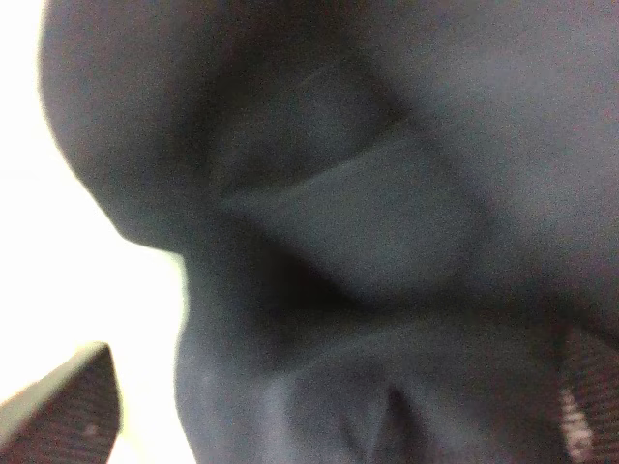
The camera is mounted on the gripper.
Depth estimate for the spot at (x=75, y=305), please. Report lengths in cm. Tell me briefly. Estimated at 25.3 centimetres.
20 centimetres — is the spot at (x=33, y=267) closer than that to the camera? no
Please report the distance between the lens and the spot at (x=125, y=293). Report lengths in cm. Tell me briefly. I'd estimate 24.3 centimetres.
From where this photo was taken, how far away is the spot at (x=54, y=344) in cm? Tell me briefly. Approximately 26.1 centimetres.
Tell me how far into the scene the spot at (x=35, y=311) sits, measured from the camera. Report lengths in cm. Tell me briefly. 26.2 centimetres.
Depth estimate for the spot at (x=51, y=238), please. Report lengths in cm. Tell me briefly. Roughly 25.1 centimetres.
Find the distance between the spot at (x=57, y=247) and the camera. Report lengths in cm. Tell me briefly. 25.1 centimetres, roughly.
